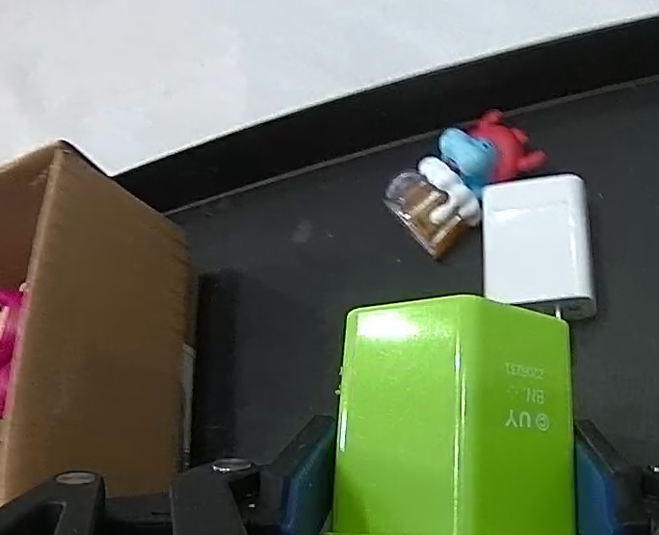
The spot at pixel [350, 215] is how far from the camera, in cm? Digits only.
29.9

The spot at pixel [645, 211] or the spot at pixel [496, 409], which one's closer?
spot at pixel [496, 409]

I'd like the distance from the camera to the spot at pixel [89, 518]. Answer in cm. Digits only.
8.3

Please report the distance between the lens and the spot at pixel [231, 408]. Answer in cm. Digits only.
28.5

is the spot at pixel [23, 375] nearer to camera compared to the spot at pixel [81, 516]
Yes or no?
No

